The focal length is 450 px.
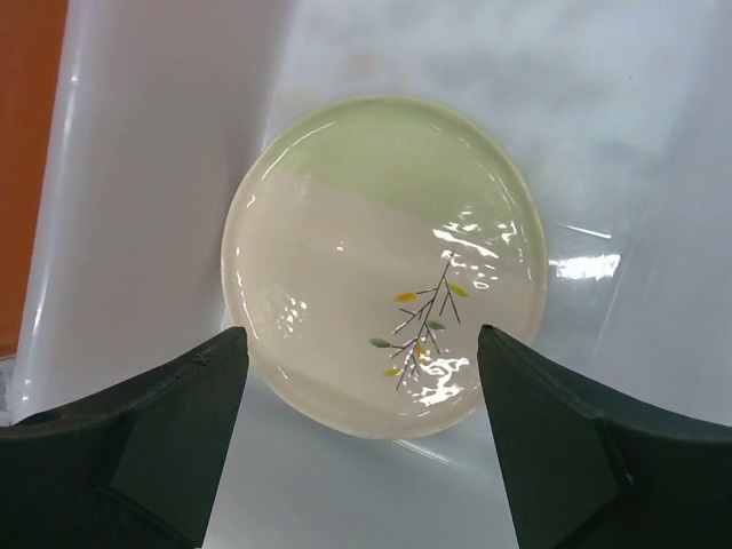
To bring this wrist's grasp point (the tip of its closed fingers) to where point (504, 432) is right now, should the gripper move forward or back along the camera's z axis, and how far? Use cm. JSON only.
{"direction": "back", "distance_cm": 2.8}

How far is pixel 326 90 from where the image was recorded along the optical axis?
29.4 cm

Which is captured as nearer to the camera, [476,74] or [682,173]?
[682,173]

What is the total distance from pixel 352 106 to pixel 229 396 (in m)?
0.217

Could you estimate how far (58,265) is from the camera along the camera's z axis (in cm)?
22.7

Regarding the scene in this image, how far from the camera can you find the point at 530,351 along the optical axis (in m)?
0.118

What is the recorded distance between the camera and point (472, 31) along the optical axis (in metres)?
0.260

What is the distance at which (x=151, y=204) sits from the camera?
26.0 centimetres

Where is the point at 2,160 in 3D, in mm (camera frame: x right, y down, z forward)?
(-162, -53, 198)

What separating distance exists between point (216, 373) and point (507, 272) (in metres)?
0.192

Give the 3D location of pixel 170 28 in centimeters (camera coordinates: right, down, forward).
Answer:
(-10.5, -13.5, 23.9)

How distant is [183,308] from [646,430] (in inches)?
11.56

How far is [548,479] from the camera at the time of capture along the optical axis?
9.2cm

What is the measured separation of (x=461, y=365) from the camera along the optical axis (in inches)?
10.85

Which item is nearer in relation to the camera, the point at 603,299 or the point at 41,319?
the point at 41,319

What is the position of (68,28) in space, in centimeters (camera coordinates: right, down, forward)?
(-13.6, -11.4, 20.2)

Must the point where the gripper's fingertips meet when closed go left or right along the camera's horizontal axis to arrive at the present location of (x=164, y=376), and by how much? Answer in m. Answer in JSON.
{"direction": "left", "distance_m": 0.043}

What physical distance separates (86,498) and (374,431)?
0.777ft

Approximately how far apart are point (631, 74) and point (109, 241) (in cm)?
29.5

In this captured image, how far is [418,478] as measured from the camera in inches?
11.57

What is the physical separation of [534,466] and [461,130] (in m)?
0.212

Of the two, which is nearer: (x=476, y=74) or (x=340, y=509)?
(x=476, y=74)

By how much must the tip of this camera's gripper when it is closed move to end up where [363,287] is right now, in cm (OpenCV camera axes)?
(-0.1, -1.4, 14.5)

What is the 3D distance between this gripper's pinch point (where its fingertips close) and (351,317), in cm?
14.9

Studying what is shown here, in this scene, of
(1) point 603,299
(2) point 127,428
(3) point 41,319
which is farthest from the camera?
(1) point 603,299

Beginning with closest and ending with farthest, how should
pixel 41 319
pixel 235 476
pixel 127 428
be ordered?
1. pixel 127 428
2. pixel 41 319
3. pixel 235 476

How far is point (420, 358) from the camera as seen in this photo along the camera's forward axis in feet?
0.931
